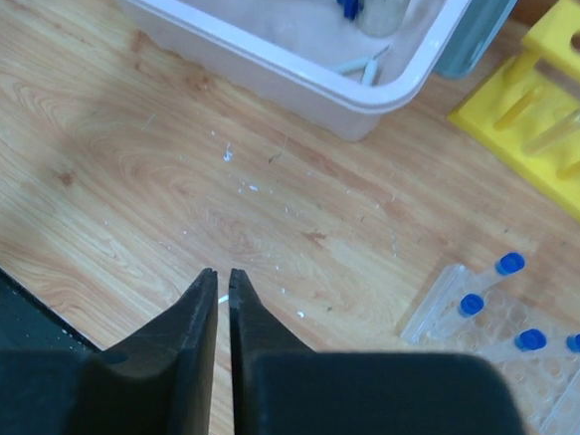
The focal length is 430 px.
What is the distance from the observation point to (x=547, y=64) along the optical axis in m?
0.41

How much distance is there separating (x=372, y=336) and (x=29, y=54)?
0.47m

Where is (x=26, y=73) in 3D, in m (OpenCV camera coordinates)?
(-0.295, -0.162, 0.448)

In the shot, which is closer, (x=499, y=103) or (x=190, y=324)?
(x=190, y=324)

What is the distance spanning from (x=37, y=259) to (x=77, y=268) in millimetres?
47

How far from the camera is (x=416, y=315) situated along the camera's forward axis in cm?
38.3

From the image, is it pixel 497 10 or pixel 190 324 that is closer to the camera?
pixel 190 324

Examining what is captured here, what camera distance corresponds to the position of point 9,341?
0.40 meters

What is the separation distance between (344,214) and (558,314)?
0.19 meters

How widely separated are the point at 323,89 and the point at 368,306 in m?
0.20

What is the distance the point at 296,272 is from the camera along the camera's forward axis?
1.295 ft

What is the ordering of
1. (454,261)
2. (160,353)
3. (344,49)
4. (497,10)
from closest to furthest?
(160,353) → (497,10) → (454,261) → (344,49)

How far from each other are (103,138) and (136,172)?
5.4cm

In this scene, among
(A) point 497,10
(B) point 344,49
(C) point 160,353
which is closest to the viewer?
(C) point 160,353

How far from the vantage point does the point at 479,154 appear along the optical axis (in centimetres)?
40.4

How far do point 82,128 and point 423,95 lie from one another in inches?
13.56

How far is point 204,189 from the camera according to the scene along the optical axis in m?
0.41

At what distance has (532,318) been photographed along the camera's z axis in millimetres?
378

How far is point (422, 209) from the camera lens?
1.308 feet

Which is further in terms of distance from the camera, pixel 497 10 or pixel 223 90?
pixel 223 90

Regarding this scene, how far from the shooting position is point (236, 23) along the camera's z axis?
438 mm

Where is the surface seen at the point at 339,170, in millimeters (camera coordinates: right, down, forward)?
(45, -44, 409)

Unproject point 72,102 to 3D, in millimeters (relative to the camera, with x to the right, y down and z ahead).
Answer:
(-235, -125, 439)
